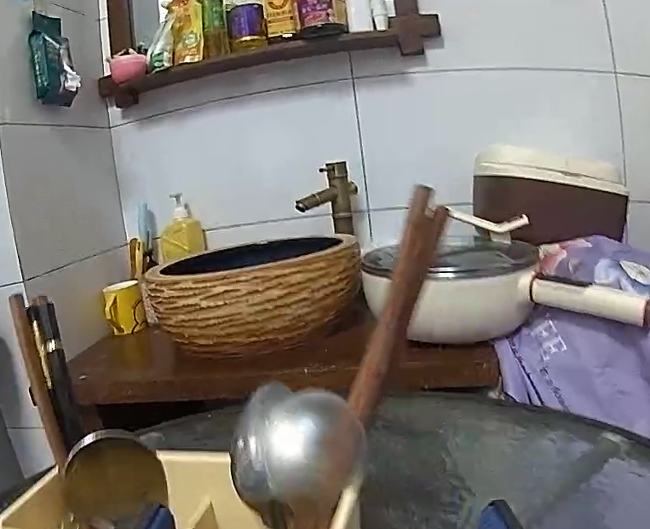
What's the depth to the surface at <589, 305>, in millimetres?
632

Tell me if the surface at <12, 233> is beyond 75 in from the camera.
nope

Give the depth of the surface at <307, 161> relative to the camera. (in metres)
1.162

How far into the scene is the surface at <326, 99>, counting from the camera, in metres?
1.133

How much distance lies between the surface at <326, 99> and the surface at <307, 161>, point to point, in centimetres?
14.8

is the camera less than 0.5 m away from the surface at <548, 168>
nope

